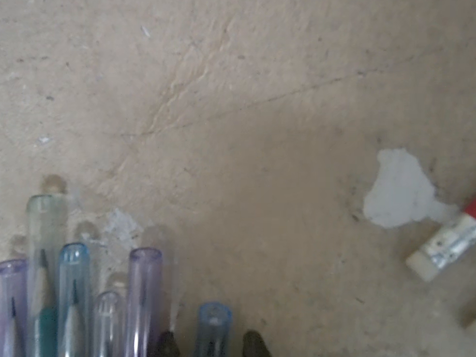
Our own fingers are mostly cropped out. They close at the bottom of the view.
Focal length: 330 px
What distance along the pointing axis separates the jaws from the red pencil at pixel (440, 251)? In cm, please.
approximately 0.8 cm

How far is the red pencil at pixel (440, 251) from the tool's pointing line, up or down, in the wrist camera image? In cm, please.
2.9 cm up

From the jaws, how far left or right is the red pencil at pixel (440, 251)? In cm, please.
6.3 cm to the right

